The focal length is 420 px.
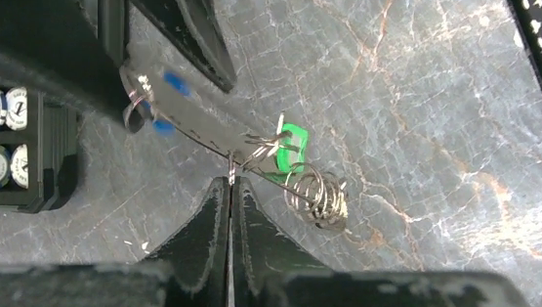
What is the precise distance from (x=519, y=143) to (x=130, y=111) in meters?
0.27

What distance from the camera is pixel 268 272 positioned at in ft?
0.25

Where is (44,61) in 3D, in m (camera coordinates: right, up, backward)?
(-0.074, 0.030, -0.131)

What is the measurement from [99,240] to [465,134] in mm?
322

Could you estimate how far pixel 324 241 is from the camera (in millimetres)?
337

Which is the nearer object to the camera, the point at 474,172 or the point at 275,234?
the point at 275,234

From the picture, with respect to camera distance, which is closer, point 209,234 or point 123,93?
point 209,234

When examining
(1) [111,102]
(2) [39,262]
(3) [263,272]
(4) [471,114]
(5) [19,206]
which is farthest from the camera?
(2) [39,262]

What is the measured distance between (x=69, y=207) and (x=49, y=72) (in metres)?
0.30

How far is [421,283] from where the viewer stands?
0.113 ft

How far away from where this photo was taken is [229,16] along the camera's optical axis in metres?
0.35

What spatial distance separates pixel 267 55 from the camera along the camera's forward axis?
13.55 inches

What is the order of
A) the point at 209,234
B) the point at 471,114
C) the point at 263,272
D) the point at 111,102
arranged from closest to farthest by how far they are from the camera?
the point at 263,272
the point at 209,234
the point at 111,102
the point at 471,114

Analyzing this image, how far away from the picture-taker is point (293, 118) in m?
0.34

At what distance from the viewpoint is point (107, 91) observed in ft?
0.52

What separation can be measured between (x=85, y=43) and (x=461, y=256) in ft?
0.93

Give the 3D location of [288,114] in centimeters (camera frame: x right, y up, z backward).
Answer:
(1.3, 3.1, -34.2)

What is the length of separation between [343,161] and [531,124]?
0.424 feet

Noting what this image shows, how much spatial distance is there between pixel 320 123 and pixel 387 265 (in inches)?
4.61

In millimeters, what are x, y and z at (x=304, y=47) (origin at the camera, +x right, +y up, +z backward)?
(26, 85, -337)

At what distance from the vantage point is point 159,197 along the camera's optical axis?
0.37m

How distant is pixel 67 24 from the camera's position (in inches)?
5.86

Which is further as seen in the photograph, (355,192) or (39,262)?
(39,262)
